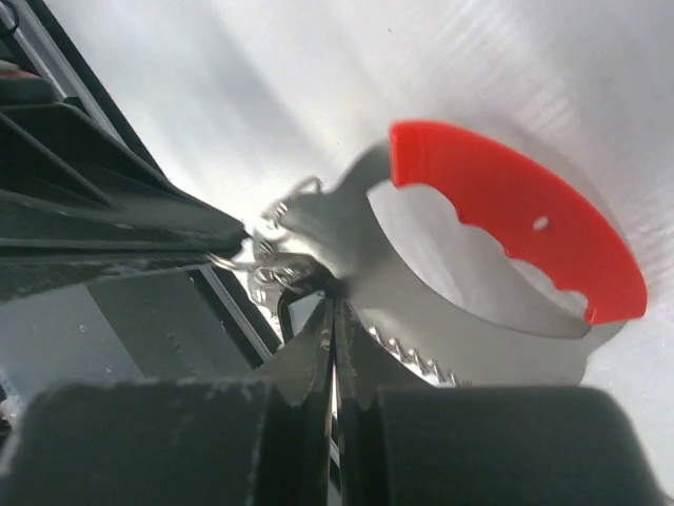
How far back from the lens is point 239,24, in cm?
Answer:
That's 20.6 cm.
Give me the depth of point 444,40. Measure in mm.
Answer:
Its depth is about 160 mm.
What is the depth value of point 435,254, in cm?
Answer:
It's about 18.9 cm away.
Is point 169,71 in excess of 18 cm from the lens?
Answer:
Yes.
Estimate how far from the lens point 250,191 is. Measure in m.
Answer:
The camera is 0.235 m from point 250,191.
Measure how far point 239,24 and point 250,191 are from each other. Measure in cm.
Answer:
It's about 8.5 cm.
